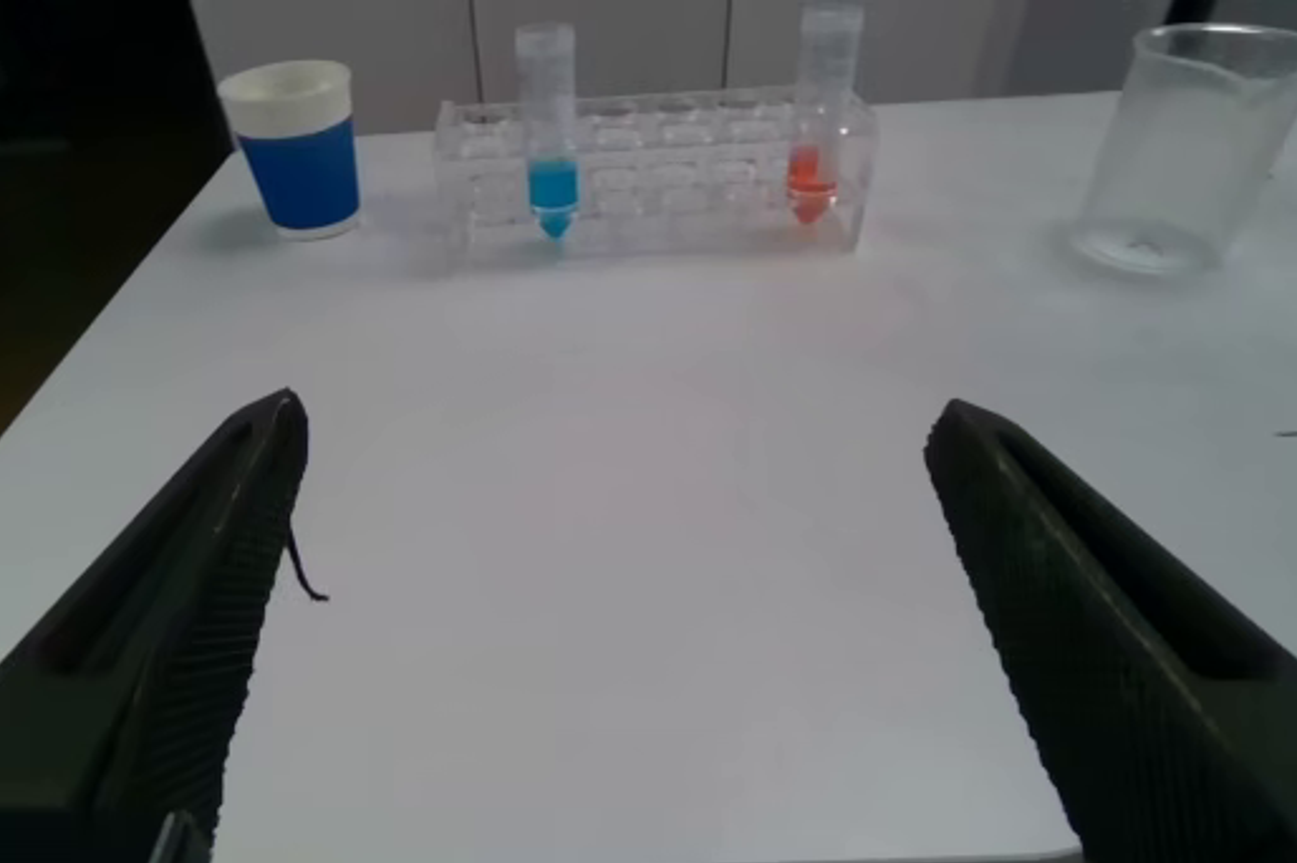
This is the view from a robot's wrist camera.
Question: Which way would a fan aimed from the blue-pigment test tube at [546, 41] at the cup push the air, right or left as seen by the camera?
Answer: Left

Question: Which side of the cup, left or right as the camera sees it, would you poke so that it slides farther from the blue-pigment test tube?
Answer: Right

